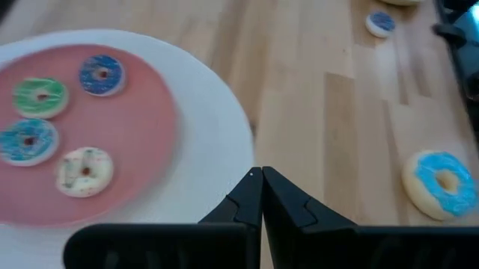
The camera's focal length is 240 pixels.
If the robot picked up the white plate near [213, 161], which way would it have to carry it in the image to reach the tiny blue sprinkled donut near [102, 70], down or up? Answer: up
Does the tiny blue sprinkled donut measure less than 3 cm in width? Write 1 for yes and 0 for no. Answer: 0
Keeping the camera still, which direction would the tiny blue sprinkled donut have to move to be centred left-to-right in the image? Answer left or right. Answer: right
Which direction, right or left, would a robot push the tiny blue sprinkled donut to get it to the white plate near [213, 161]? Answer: right
